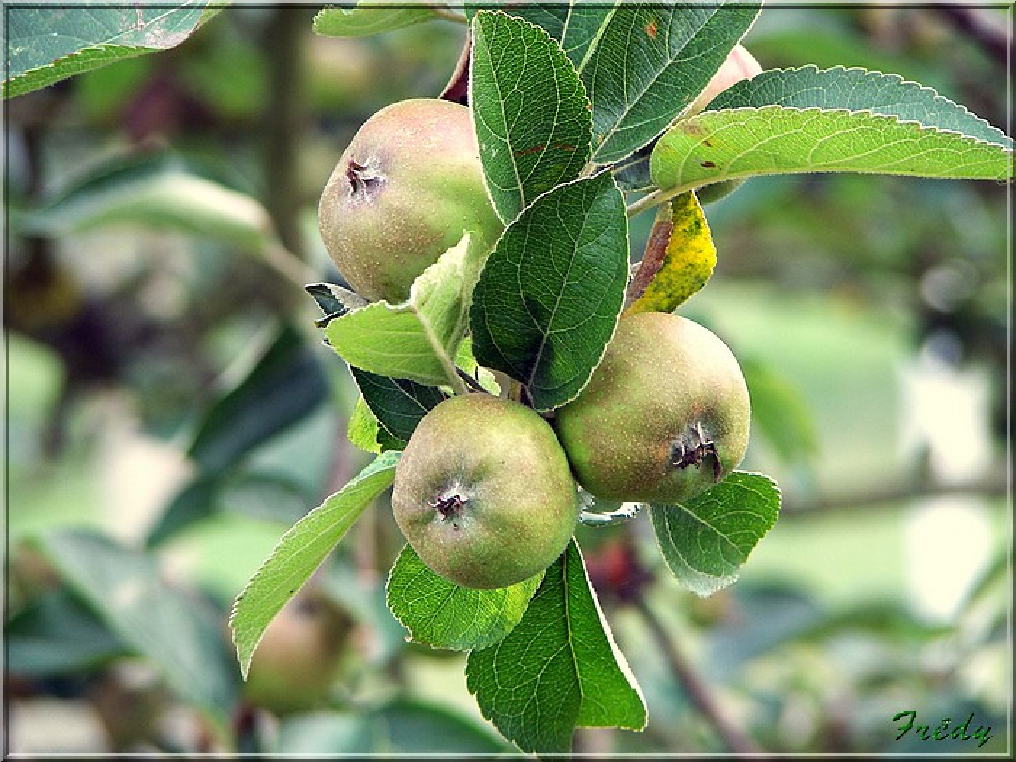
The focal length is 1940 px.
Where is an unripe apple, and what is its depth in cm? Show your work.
Pixel: (405, 196)
Endpoints: (353, 288), (457, 103)
Size in the image = sqrt((457 - 353)^2 + (288 - 103)^2) = 212 px
Actual size ≈ 4.9 cm
Depth = focal length * actual size / size in the image = 1940 * 4.9 / 212 = 44.8 cm
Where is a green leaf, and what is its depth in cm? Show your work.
Pixel: (830, 131)
Endpoints: (662, 137), (999, 131)
Size in the image = sqrt((999 - 662)^2 + (137 - 131)^2) = 337 px
Actual size ≈ 7.8 cm
Depth = focal length * actual size / size in the image = 1940 * 7.8 / 337 = 44.9 cm
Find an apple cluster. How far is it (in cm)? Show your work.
Pixel: (502, 443)
Endpoints: (363, 125), (611, 500)
Size in the image = sqrt((611 - 363)^2 + (500 - 125)^2) = 450 px
Actual size ≈ 10.3 cm
Depth = focal length * actual size / size in the image = 1940 * 10.3 / 450 = 44.4 cm
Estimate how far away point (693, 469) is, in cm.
44.9
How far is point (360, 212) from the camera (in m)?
0.45
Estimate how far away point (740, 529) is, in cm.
49.2
